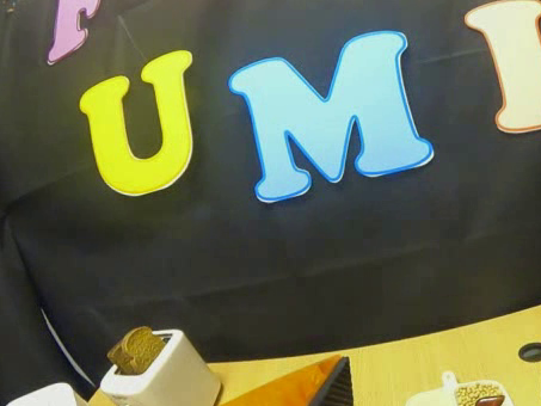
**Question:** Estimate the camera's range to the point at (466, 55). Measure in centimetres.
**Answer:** 58.5 centimetres

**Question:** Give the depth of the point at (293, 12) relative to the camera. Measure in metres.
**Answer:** 0.677 metres

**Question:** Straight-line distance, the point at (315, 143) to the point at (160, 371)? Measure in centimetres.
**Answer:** 51.9 centimetres

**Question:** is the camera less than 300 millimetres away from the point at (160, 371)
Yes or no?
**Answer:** No

